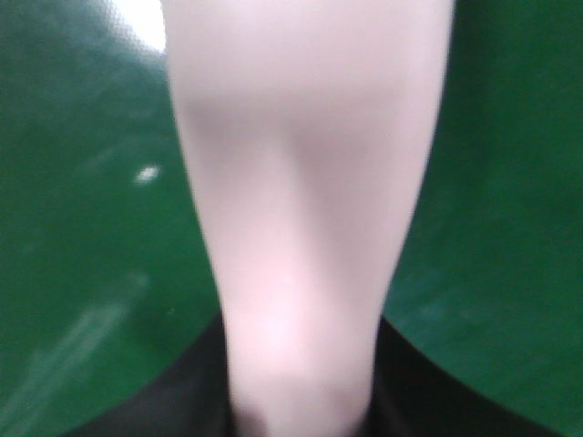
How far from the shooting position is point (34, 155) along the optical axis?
0.13 metres

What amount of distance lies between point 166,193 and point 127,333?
0.05m

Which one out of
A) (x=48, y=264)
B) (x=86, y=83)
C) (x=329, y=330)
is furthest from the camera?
(x=48, y=264)

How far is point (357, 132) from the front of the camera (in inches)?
2.98

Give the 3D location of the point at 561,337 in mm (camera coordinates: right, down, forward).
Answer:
(86, 43, 143)

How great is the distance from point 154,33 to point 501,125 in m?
0.09

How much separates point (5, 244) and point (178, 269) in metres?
0.05

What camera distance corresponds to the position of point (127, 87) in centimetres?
11.7

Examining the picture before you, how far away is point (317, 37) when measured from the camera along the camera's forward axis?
68mm

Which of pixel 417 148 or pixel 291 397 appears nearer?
pixel 291 397

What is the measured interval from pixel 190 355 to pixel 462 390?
0.05m

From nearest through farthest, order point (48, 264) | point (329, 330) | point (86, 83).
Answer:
point (329, 330) < point (86, 83) < point (48, 264)

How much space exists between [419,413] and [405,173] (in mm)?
48

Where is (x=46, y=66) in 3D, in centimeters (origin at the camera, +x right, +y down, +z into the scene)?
(-6.3, -3.5, 11.7)

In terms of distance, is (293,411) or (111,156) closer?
(293,411)

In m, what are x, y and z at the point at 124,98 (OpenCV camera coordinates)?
(-0.044, -0.027, 0.118)

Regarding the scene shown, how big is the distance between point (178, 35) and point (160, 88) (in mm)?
39

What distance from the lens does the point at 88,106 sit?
0.12m

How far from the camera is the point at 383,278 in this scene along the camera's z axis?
3.36 inches

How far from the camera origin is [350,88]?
0.07 metres

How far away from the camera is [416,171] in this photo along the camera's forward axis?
0.391ft

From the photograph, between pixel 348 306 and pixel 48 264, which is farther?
pixel 48 264

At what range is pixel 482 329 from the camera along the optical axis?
5.63 inches
